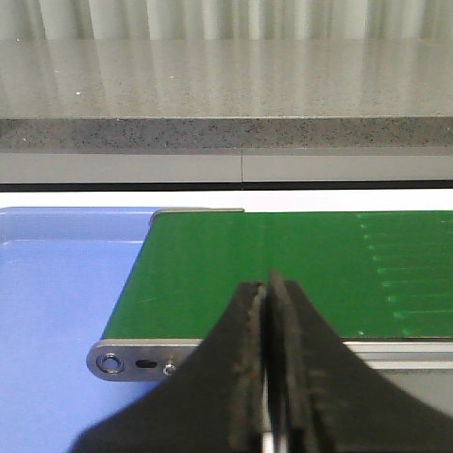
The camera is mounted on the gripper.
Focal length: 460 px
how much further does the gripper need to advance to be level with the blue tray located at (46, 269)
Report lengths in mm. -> 289 mm forward.
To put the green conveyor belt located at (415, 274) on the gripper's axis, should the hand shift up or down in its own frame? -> Shift down.
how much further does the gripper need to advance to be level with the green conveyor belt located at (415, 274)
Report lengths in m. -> I'd say 0.176 m.
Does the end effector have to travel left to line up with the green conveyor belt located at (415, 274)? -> No
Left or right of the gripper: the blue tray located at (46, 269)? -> Left, that's it.
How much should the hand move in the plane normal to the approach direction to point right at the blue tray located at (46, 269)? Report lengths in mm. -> Shift 195 mm left and 132 mm down.
